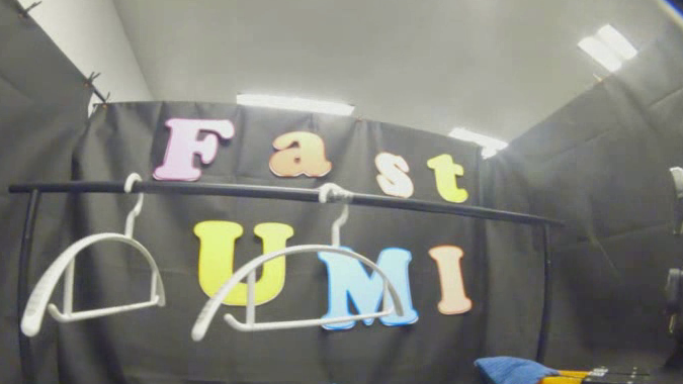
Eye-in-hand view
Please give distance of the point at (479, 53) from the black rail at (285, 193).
8.0 feet
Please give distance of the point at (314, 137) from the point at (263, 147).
0.7 feet
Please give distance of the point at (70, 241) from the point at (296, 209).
2.8 feet
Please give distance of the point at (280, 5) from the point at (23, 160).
6.8 feet
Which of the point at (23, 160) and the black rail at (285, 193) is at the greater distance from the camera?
The point at (23, 160).
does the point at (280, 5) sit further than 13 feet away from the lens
no
